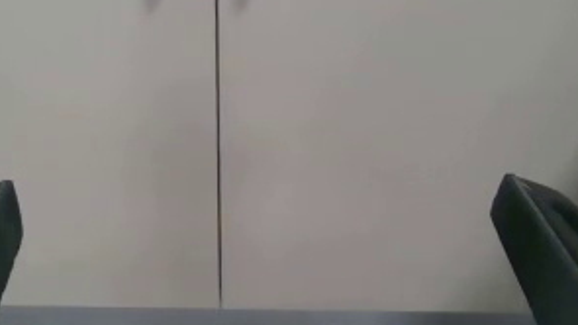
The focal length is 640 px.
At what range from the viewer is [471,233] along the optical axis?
818 millimetres

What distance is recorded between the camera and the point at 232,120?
2.295 ft

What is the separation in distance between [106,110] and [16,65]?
0.334 ft

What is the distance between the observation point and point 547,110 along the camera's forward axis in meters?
0.72

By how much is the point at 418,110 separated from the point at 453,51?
0.07 meters

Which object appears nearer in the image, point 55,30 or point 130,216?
point 55,30

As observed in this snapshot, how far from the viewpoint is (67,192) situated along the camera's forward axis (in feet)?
2.41

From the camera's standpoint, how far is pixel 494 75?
693 millimetres

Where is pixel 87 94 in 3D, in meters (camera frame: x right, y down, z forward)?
(-0.214, -0.071, 0.665)

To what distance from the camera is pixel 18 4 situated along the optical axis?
0.60m

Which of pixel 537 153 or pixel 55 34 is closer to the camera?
pixel 55 34

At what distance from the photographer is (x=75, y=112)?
0.68m

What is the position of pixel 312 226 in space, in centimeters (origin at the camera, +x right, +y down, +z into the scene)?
(2.7, 8.0, 79.7)

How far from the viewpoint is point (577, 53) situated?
26.97 inches

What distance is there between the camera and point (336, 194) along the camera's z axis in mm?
770

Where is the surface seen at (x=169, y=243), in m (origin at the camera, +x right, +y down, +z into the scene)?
(-0.153, 0.104, 0.797)

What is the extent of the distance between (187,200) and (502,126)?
1.189ft

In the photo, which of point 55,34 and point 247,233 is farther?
point 247,233

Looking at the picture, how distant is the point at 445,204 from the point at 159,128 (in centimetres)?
35.1

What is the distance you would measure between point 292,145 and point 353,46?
130 millimetres

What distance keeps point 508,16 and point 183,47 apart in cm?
31.6
